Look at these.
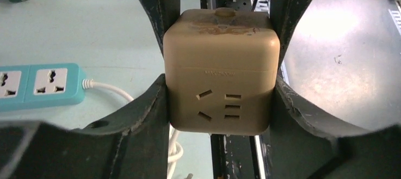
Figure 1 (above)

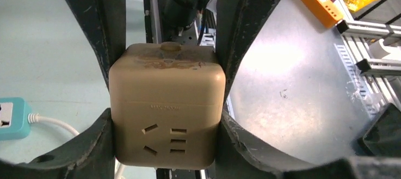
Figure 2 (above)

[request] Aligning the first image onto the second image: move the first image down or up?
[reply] down
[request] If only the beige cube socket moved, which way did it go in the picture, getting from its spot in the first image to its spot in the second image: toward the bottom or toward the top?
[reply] toward the bottom
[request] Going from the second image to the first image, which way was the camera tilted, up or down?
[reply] down
